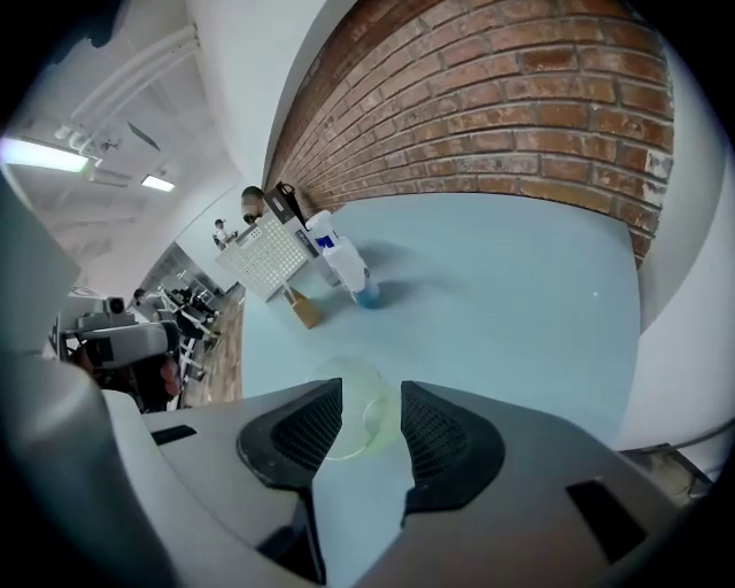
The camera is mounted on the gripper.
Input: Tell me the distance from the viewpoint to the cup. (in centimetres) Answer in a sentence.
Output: The picture puts the cup at a depth of 20.6 cm.
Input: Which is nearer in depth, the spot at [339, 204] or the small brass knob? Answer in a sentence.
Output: This photo doesn't show any small brass knob.
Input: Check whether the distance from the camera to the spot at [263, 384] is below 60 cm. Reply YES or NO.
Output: YES
